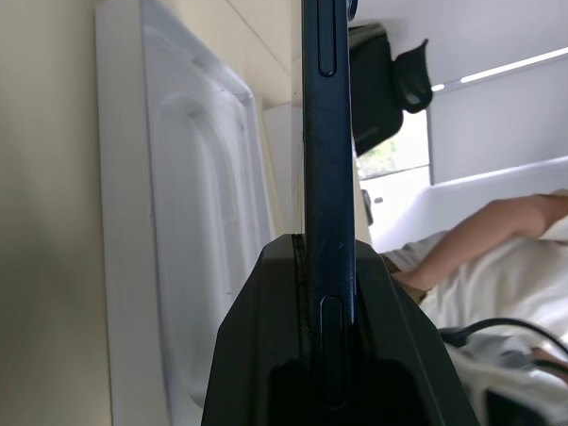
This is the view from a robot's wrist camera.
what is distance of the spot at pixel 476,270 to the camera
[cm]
85.9 cm
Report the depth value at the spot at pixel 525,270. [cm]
84.2 cm
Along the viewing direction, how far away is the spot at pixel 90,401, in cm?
10.7 cm
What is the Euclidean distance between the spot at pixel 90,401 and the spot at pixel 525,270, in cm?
95.5 cm
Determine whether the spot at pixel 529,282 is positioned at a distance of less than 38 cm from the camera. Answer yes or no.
no
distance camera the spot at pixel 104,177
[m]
0.132 m
